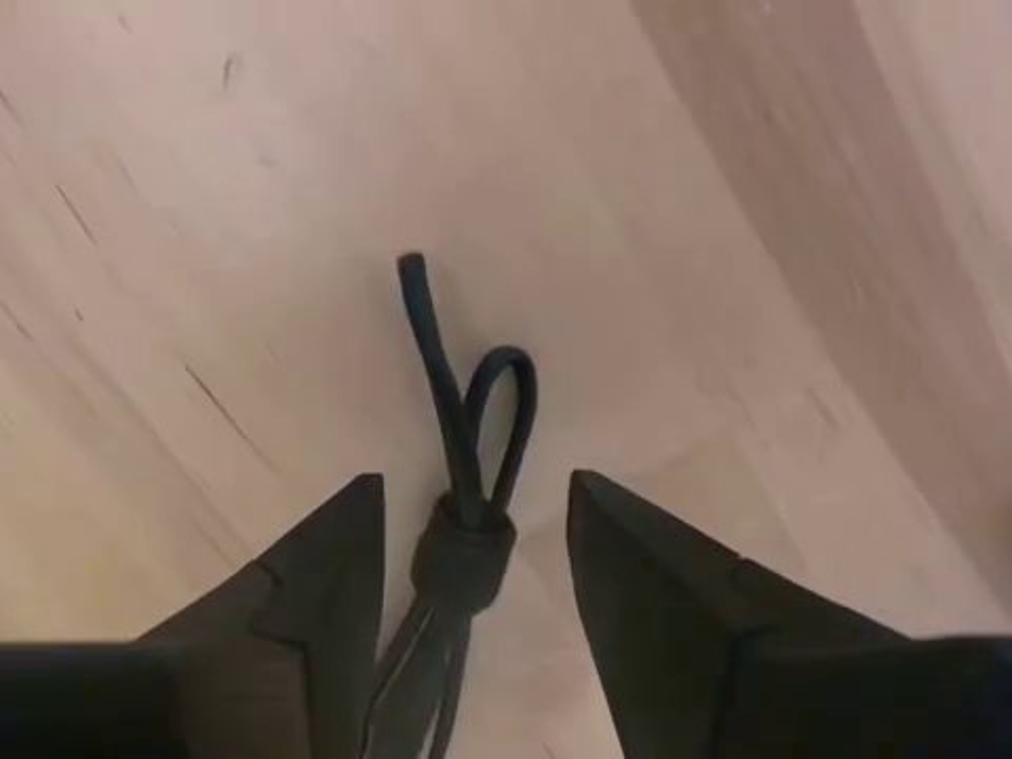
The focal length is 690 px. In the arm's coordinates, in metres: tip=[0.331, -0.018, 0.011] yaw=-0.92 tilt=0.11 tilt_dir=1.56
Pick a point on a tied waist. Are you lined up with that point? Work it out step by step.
Tied waist: at (464, 557)
Spot straight below the gripper: (481, 456)
Error right in the picture ≈ -0.002 m
Error up in the picture ≈ -0.020 m
Picture right, in the arm's axes = (cos(yaw), sin(yaw)) = (cos(-0.92), sin(-0.92)) = (0.606, -0.796)
Picture up, in the arm's axes = (-sin(yaw), cos(yaw)) = (0.796, 0.606)
Move = error right × picture right + error up × picture up = -0.002 × (0.606, -0.796) + (-0.020) × (0.796, 0.606) = (-0.017, -0.011) m
New position = tip + move = (0.331, -0.018) + (-0.017, -0.011) = (0.314, -0.029) m
Length of the move = √((-0.017)² + (-0.011)²) = 0.02025 m
Lined up (within 0.02 m)? 0.02025 ≥ 0.02, so no
